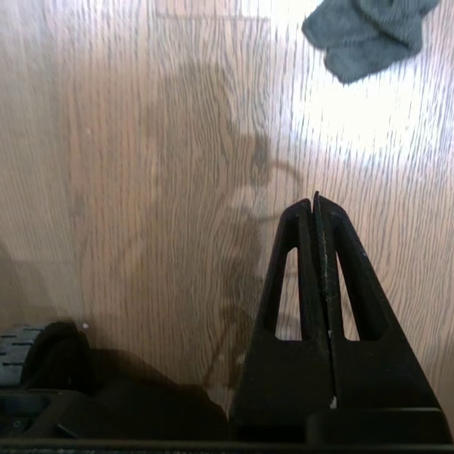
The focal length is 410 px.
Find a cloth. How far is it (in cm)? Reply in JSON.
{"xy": [364, 31], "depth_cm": 42.9}
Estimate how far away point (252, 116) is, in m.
0.476
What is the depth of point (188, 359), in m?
0.565
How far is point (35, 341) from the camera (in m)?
0.466
